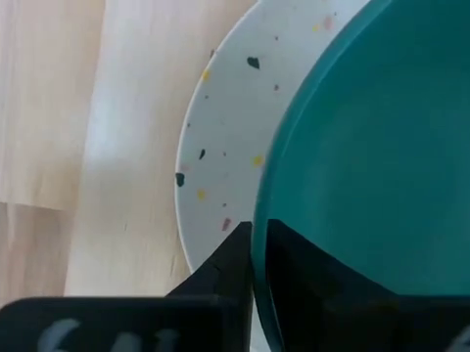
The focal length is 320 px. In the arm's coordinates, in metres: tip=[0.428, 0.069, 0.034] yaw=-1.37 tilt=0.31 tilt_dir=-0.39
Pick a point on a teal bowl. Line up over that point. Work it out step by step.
Teal bowl: at (400, 180)
Going straight down, the gripper lands at: (240, 215)
Error right in the picture ≈ 0.057 m
Error up in the picture ≈ 0.017 m
Picture right, in the arm's axes = (cos(yaw), sin(yaw)) = (cos(-1.37), sin(-1.37)) = (0.199, -0.980)
Picture up, in the arm's axes = (-sin(yaw), cos(yaw)) = (0.980, 0.199)
Move = error right × picture right + error up × picture up = 0.057 × (0.199, -0.980) + 0.017 × (0.980, 0.199) = (0.028, -0.052) m
Goal = tip + move = (0.428, 0.069) + (0.028, -0.052) = (0.456, 0.017) m
Distance to move = √(0.028² + (-0.052)²) = 0.059 m
Lined up before the move (within 0.02 m)? 0.059 ≥ 0.02, so no
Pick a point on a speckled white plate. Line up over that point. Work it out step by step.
Speckled white plate: at (266, 55)
Going straight down, the gripper lands at: (240, 215)
Error right in the picture ≈ 0.011 m
Error up in the picture ≈ 0.068 m
Picture right, in the arm's axes = (cos(yaw), sin(yaw)) = (cos(-1.37), sin(-1.37)) = (0.199, -0.980)
Picture up, in the arm's axes = (-sin(yaw), cos(yaw)) = (0.980, 0.199)
Move = error right × picture right + error up × picture up = 0.011 × (0.199, -0.980) + 0.068 × (0.980, 0.199) = (0.069, 0.003) m
Goal = tip + move = (0.428, 0.069) + (0.069, 0.003) = (0.497, 0.072) m
Distance to move = √(0.069² + 0.003²) = 0.069 m
Lined up before the move (within 0.02 m)? 0.069 ≥ 0.02, so no
